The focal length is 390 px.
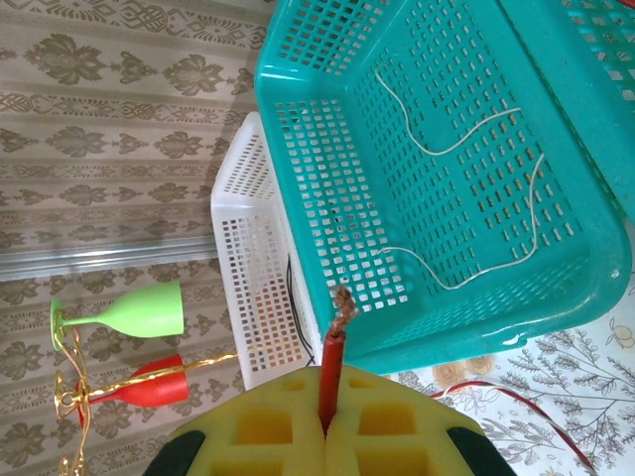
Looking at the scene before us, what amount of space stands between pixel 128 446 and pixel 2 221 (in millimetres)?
456

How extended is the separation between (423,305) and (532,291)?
159 millimetres

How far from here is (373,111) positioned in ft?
1.401

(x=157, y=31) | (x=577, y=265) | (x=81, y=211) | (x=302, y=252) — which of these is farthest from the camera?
(x=81, y=211)

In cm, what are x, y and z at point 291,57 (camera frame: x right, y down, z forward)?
(-3.2, -19.9, 42.4)

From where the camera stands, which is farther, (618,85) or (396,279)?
(396,279)

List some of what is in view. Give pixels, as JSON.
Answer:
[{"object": "red cable", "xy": [331, 372]}]

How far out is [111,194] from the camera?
659mm

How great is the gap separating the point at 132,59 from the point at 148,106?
7.7cm

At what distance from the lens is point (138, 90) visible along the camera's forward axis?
47.5 centimetres

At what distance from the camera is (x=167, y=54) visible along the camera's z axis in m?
0.439

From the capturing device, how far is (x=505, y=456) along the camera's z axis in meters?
0.325

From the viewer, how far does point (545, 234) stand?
277 mm

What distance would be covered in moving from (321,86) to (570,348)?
359 mm

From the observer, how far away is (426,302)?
381 mm

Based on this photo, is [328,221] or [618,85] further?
[328,221]

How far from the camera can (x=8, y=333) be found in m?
0.705

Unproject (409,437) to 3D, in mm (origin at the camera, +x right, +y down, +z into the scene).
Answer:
(14, 32, 61)
